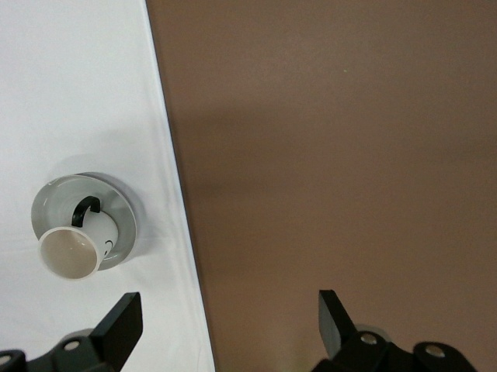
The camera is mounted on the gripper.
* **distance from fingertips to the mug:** 434 millimetres
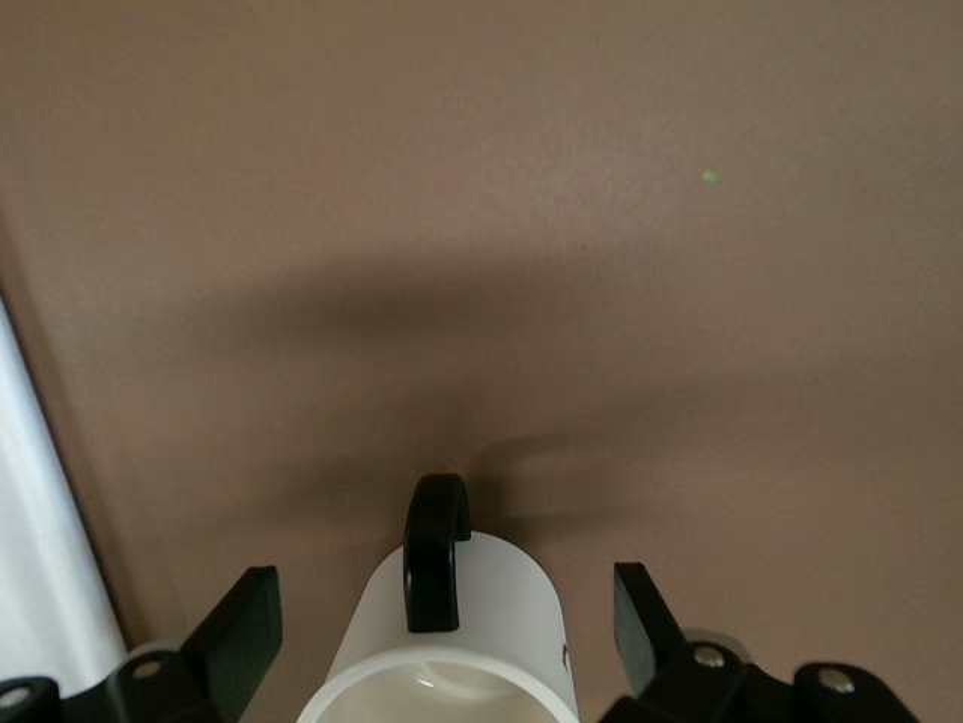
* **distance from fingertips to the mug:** 35 millimetres
